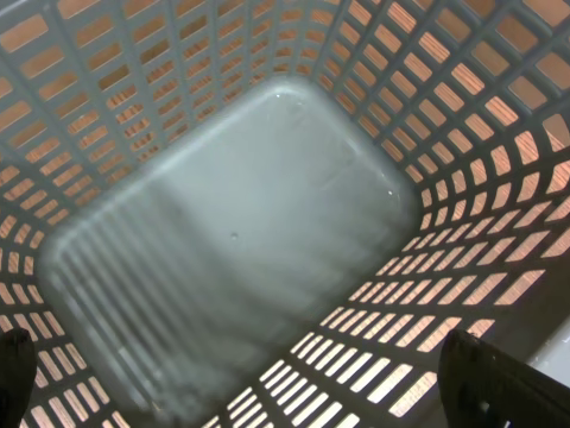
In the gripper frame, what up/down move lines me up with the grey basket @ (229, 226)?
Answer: down by 11 cm
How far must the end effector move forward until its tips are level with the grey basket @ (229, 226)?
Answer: about 28 cm
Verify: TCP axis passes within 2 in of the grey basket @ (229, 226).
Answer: nope
